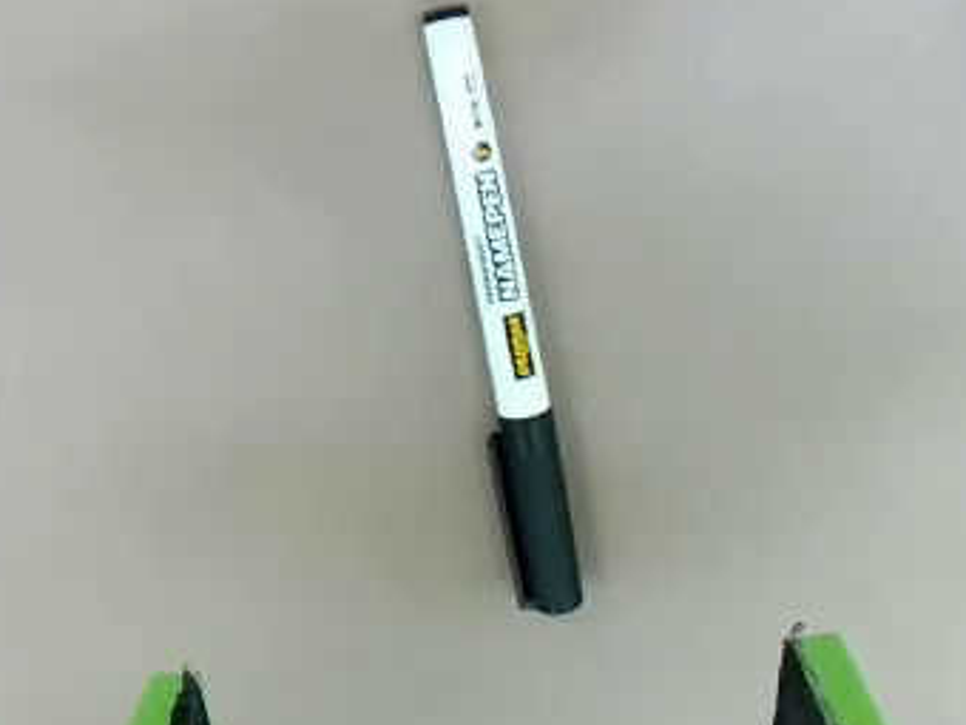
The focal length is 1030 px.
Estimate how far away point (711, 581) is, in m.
0.241
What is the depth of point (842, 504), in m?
0.233
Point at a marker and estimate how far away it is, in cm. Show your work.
Position in the image: (498, 294)
Edges: (445, 10), (554, 615)
Apparent size = √((554 − 445)² + (615 − 10)²) = 615 px
Physical size ≈ 13.6 cm
Depth = focal length × physical size / apparent size = 1030 × 13.6 / 615 = 22.8 cm
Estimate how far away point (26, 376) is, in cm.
23.6
